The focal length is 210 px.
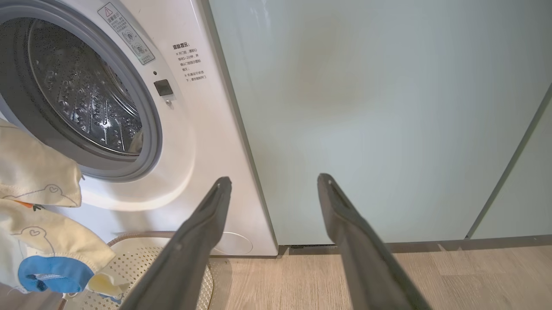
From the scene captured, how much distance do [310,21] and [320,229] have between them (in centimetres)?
39.7

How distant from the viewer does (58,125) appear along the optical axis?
45.4 centimetres

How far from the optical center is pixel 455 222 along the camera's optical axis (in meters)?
0.42

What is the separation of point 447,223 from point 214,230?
1.728 feet

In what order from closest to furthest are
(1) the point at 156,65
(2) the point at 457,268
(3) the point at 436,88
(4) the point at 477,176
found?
1. (3) the point at 436,88
2. (1) the point at 156,65
3. (4) the point at 477,176
4. (2) the point at 457,268

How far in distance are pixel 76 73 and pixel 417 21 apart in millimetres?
704

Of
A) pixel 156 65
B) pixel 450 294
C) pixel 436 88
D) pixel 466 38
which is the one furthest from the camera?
pixel 450 294

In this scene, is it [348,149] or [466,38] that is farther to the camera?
[348,149]

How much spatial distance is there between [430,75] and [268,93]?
20.9 cm

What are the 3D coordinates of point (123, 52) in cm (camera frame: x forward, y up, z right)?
(28.7, 14.8, -21.6)

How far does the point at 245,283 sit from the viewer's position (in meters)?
0.54

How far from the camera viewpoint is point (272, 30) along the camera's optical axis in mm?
242

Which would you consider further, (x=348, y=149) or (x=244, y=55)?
(x=348, y=149)

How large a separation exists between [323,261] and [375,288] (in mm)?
555

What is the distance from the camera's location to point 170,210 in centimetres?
47.1

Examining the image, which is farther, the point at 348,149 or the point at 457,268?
the point at 457,268

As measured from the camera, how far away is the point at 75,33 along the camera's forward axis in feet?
0.89

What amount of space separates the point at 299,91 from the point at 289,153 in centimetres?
10.5

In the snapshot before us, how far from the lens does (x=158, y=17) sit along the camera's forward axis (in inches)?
9.48

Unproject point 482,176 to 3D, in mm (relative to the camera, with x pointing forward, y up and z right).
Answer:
(348, -33, 356)

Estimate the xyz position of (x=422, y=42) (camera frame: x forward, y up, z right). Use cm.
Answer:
(23.7, 13.4, 17.1)

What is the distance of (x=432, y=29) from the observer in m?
0.23

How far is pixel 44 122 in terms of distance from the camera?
429mm
